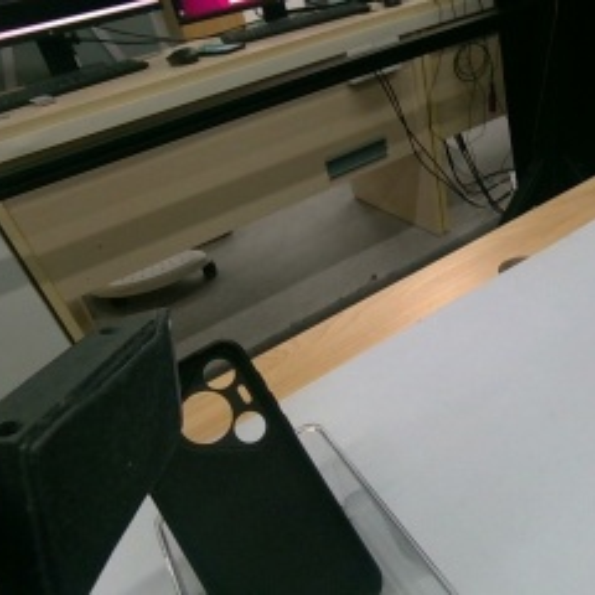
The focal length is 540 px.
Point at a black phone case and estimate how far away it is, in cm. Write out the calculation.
Location: (268, 539)
Opposite edges: (178, 539), (308, 458)
Apparent size = √((308 - 178)² + (539 - 458)²) = 153 px
True size ≈ 7.7 cm
Depth = focal length × true size / apparent size = 540 × 7.7 / 153 = 27.2 cm
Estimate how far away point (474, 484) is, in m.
0.34
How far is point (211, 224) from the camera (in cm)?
143.7
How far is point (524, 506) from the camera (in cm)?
32.4
